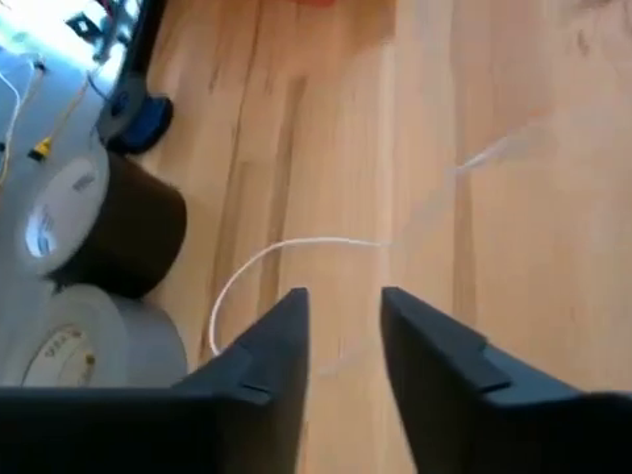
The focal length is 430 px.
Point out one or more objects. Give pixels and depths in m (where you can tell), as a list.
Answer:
- tape rolls [99,263]: 0.289 m
- cord [273,246]

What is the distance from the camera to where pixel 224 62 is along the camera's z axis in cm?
39.5

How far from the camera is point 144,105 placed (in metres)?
0.390

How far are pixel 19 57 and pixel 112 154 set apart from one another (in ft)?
13.681

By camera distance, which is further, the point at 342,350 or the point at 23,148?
the point at 23,148

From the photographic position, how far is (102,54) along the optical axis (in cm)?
276.4

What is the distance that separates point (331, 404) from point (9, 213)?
2.911 metres

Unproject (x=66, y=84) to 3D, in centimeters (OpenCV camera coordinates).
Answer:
(-171.6, -104.5, 284.7)

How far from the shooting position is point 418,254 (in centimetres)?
24.0

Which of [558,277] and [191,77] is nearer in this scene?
[558,277]

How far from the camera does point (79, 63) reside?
2.875m

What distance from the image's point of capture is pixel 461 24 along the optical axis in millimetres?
277

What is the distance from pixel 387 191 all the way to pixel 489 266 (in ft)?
0.245

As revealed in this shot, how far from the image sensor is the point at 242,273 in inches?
11.61

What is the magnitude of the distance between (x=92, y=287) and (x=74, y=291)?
19 millimetres

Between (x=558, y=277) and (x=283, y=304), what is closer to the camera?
(x=283, y=304)

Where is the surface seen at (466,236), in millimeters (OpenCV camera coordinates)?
(80, 0, 231)

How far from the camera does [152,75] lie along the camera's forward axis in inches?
17.86
